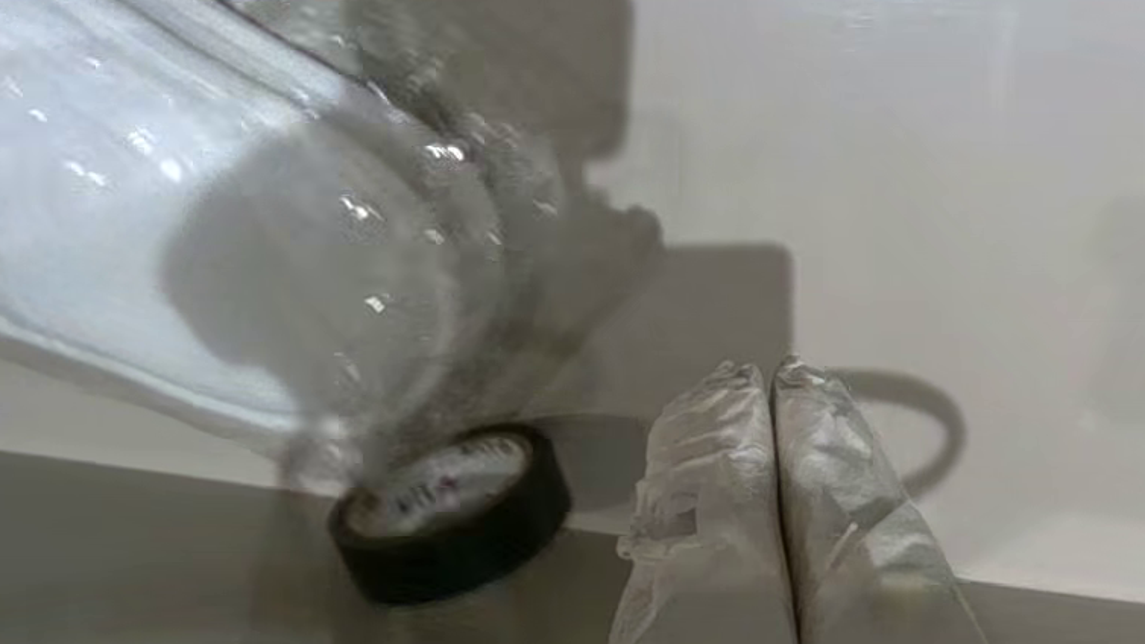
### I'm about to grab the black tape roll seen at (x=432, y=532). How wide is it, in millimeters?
It's about 36 mm across.

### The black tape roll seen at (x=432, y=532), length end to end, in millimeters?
56 mm, roughly.

